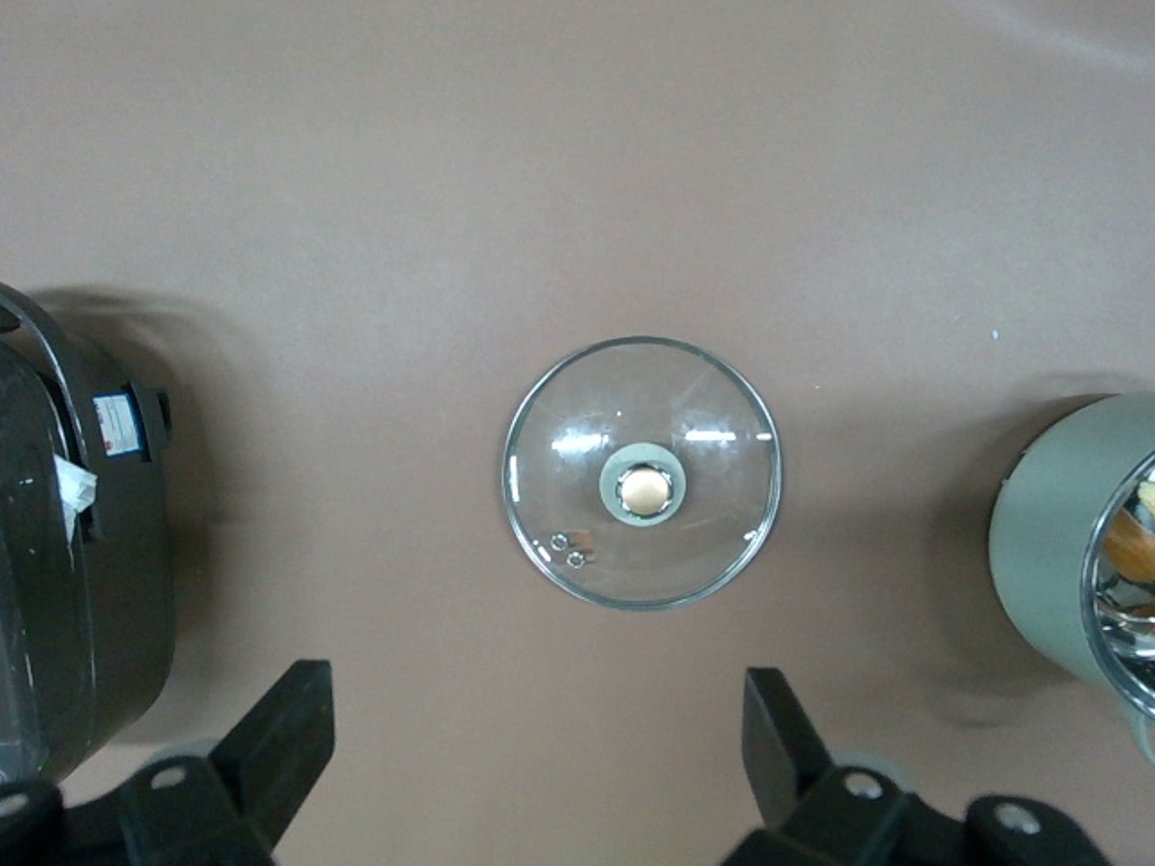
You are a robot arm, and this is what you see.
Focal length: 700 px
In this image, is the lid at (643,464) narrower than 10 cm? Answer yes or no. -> no
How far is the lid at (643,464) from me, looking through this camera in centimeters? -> 56.0 cm.
